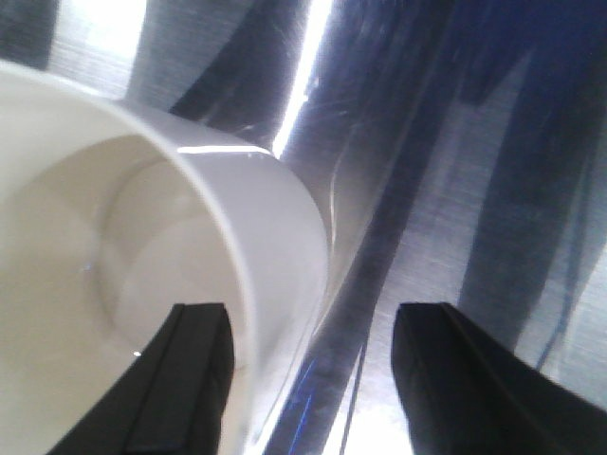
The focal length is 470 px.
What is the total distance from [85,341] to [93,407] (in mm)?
135

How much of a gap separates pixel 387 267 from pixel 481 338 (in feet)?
0.293

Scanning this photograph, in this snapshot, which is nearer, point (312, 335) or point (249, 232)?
point (249, 232)

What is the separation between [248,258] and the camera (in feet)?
0.247

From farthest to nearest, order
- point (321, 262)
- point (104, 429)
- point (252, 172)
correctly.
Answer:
point (321, 262)
point (252, 172)
point (104, 429)

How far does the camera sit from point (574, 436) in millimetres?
64

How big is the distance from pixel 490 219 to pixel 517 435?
0.122 m

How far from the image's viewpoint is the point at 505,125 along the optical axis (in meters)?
0.177

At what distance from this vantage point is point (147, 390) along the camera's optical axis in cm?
8.0

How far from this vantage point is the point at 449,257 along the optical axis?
181mm

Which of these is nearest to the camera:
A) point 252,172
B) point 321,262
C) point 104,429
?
point 104,429

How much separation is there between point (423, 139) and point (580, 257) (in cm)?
7.2

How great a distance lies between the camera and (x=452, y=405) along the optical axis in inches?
3.05

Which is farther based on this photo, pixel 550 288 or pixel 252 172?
pixel 550 288

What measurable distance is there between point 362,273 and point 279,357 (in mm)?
96

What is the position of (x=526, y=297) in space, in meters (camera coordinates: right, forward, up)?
(0.082, 0.178, -0.032)

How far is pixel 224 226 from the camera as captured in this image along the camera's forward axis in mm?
72

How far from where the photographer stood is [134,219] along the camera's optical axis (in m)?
0.202

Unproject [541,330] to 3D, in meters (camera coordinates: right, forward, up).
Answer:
(0.088, 0.179, -0.044)

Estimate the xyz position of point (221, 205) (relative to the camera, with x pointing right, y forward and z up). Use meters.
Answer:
(-0.013, 0.074, 0.001)

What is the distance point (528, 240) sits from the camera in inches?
7.00

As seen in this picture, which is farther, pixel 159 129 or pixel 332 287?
pixel 332 287

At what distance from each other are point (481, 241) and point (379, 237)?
0.038 meters
